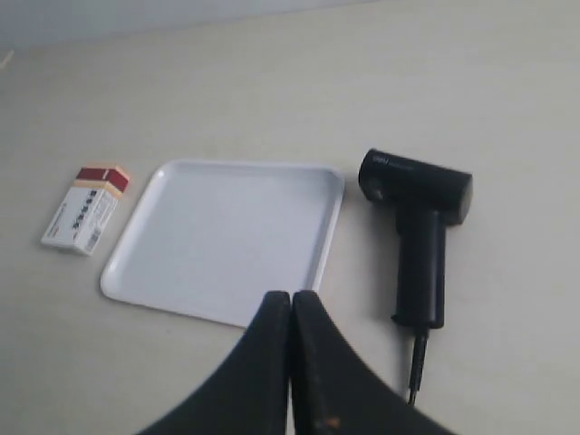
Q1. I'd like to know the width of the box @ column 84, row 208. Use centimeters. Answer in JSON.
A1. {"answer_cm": 6.3}

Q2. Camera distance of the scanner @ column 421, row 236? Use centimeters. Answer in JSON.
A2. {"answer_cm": 38.2}

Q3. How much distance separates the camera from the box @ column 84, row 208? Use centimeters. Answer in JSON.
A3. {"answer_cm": 55.1}

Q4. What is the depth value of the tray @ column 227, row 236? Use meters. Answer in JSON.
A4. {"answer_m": 0.501}

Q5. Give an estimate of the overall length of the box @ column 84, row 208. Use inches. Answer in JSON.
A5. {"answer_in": 4.5}

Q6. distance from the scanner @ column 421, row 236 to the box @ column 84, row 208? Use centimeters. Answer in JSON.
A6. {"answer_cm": 40.2}

